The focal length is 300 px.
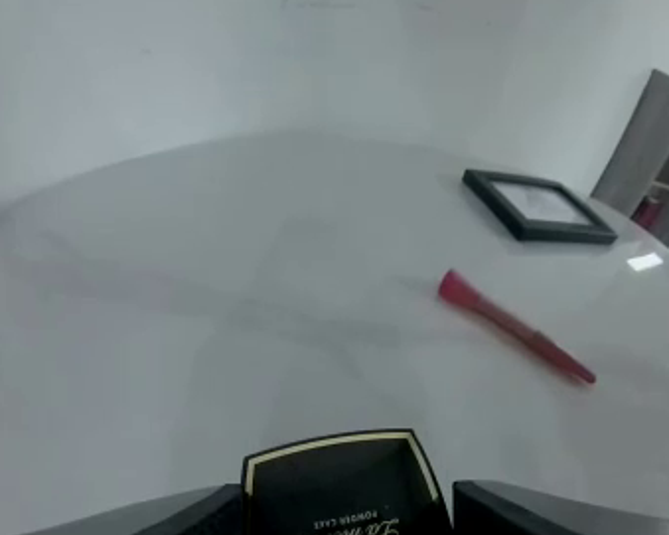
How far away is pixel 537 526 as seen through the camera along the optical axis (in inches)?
1.94

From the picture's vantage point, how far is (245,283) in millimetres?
191

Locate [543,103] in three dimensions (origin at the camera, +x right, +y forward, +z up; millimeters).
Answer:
(398, 504, 343)

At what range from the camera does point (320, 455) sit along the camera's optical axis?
91mm

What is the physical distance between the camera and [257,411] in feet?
0.42

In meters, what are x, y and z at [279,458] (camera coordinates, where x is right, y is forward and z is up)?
(-0.020, 0.090, -0.067)

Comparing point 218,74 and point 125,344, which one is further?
point 218,74

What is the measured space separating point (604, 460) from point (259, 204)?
1.015 feet

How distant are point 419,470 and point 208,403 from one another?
0.10m

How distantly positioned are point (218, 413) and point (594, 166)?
1.00 meters

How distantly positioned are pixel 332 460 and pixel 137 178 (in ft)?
1.17

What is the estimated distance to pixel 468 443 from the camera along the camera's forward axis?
0.388 ft

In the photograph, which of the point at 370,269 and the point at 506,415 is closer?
the point at 506,415

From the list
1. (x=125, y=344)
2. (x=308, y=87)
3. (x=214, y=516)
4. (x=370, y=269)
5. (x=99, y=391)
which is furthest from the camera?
(x=308, y=87)

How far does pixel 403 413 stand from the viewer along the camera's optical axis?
5.11 inches

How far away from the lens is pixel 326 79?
1.270ft

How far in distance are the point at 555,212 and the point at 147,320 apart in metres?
0.39

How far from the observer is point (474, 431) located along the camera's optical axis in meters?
0.12

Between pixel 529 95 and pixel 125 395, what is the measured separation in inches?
27.95

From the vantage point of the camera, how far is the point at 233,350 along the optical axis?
15.3 centimetres

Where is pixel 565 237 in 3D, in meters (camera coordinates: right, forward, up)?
(0.227, 0.258, 0.040)

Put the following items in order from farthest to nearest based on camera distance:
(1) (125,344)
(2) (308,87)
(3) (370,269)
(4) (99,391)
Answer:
(2) (308,87), (3) (370,269), (1) (125,344), (4) (99,391)

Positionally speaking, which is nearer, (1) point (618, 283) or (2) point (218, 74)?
(1) point (618, 283)
